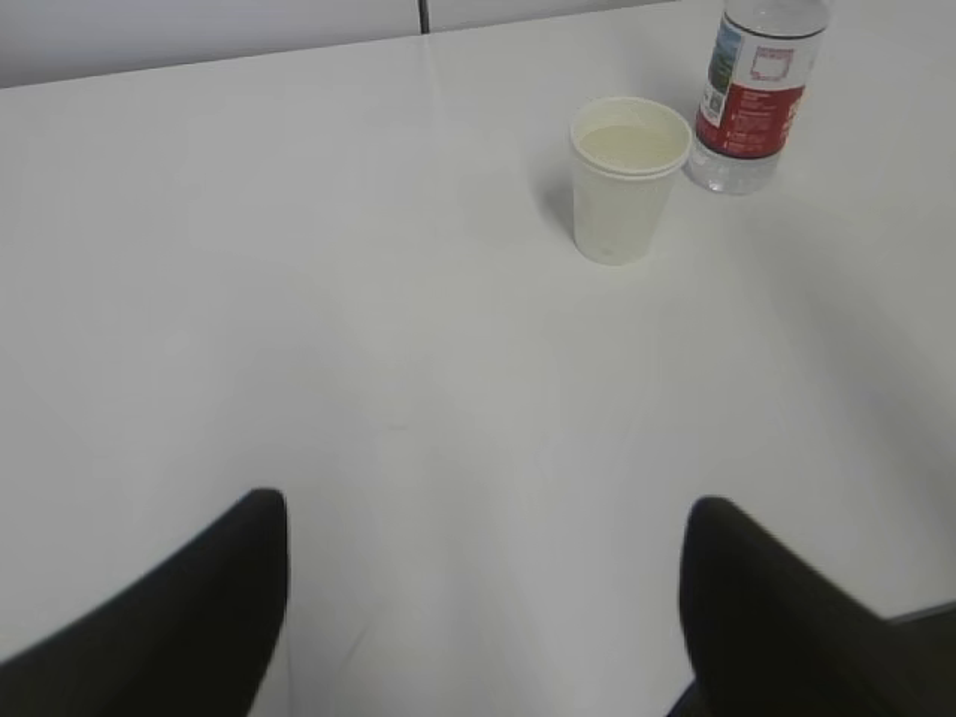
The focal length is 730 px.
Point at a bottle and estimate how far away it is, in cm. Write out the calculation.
Location: (755, 97)
Edges: (707, 80), (800, 104)
Apparent size = √((800 − 707)² + (104 − 80)²) = 96 px
Actual size ≈ 6.0 cm
Distance from the camera = focal length × actual size ÷ apparent size = 730 × 6.0 ÷ 96 = 45.6 cm
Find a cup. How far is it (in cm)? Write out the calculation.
Location: (628, 178)
Edges: (631, 97), (631, 260)
Apparent size = 260 − 97 = 163 px
Actual size ≈ 10.0 cm
Distance from the camera = focal length × actual size ÷ apparent size = 730 × 10.0 ÷ 163 = 44.8 cm
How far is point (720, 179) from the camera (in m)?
0.519
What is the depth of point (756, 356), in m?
0.428
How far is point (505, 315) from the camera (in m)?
0.453
